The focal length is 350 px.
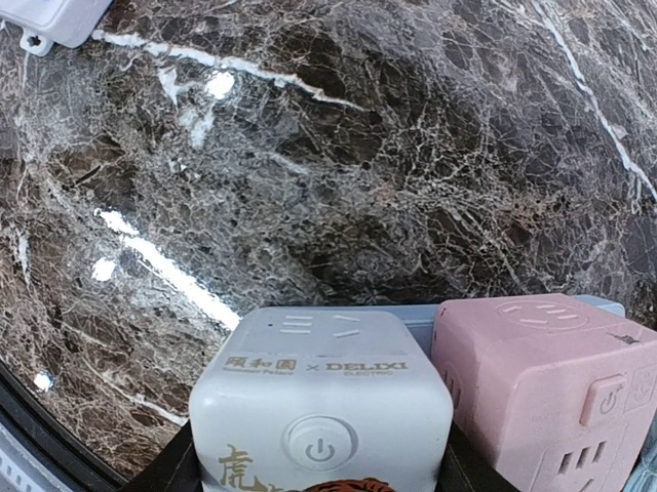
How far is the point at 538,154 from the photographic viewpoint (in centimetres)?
13.8

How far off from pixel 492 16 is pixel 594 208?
4.27 inches

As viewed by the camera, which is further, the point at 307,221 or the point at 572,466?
the point at 307,221

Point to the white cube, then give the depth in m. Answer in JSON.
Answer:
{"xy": [323, 390], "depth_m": 0.065}

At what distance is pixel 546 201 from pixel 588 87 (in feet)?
0.233

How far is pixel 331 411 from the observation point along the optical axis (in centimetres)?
6.3

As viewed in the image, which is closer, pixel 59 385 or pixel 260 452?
pixel 260 452

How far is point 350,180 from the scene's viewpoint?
14.1 cm

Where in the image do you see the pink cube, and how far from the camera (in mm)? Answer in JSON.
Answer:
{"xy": [534, 369], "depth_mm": 61}

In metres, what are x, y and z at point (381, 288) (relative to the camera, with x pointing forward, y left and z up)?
(0.146, -0.026, -0.017)

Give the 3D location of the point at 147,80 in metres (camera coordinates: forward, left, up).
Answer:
(0.136, 0.079, 0.077)

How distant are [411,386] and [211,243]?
10.6 centimetres

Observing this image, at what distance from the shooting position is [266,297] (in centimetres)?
14.7

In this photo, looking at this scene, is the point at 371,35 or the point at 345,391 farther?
the point at 371,35

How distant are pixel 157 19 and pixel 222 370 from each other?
160 millimetres

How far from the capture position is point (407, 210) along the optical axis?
14.2 cm

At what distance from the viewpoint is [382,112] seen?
13.8 centimetres

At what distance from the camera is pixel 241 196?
5.60 inches

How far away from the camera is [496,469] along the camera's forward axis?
0.062 meters
